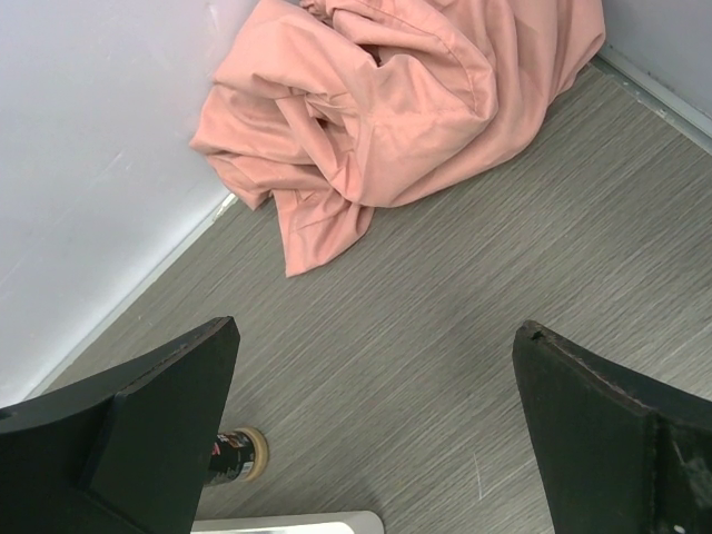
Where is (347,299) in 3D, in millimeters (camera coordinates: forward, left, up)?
(378, 6, -26)

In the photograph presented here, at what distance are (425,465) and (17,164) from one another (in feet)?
1.212

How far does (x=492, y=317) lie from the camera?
32.1cm

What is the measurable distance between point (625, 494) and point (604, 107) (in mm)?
309

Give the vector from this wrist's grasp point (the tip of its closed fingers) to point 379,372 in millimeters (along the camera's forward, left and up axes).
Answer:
(201, -13, -57)

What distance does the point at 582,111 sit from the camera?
32.7 centimetres

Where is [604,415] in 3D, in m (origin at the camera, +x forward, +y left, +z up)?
(0.087, -0.047, -0.028)

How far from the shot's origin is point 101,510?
0.081m

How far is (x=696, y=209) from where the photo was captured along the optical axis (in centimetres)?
27.9

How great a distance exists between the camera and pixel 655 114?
304 millimetres

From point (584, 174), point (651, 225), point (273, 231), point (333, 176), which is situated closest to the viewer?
point (651, 225)

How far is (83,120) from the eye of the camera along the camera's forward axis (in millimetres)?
371

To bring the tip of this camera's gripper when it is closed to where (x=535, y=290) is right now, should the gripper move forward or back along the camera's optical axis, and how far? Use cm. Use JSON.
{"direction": "forward", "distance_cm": 16.3}

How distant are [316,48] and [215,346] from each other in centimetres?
23.8

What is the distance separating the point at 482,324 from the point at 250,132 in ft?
0.773

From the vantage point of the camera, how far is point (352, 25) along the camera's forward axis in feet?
0.975

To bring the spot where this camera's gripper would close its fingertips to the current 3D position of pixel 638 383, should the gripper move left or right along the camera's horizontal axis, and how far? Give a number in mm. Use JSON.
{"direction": "right", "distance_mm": 50}

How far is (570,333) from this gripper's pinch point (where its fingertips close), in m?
0.197

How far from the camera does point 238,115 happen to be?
385 mm

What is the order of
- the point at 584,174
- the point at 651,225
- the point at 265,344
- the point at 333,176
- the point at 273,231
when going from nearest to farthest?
the point at 651,225, the point at 584,174, the point at 333,176, the point at 265,344, the point at 273,231

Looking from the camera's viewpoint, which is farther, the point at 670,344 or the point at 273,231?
the point at 273,231

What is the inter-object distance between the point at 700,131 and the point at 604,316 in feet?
0.428

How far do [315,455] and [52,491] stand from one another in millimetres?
308

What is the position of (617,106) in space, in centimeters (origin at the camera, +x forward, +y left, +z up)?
(31.6, -17.8, 10.9)

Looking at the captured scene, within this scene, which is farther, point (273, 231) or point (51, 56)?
point (273, 231)

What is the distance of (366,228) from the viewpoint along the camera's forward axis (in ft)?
1.252
